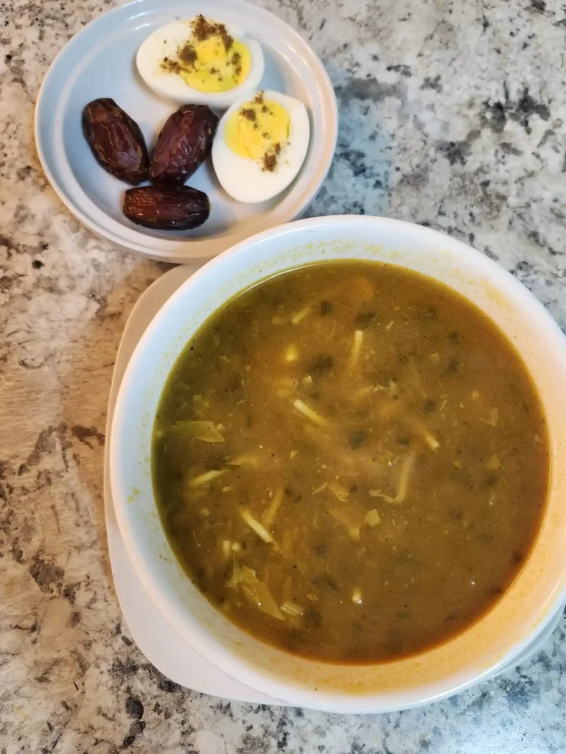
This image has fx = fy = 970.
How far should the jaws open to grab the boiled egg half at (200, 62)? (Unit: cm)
3.8cm
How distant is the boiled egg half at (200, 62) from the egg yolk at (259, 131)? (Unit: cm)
4.2cm
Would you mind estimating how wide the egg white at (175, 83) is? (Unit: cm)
4.0cm
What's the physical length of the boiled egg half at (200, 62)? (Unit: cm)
5.6cm
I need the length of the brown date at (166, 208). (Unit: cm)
3.7cm
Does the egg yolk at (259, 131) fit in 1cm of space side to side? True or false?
false
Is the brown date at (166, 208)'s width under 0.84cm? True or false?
false
